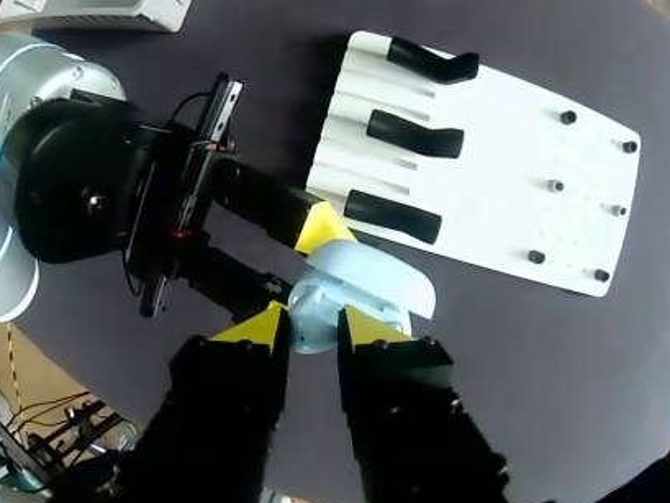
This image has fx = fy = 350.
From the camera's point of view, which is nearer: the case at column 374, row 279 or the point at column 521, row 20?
case at column 374, row 279
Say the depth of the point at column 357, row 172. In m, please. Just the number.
0.262
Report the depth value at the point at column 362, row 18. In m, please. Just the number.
0.247
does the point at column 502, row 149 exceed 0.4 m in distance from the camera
No.
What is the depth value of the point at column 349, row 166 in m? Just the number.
0.262
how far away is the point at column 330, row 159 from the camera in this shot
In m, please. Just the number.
0.263
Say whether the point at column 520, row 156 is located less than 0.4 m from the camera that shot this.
Yes.
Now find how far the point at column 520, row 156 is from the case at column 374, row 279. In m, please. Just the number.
0.208
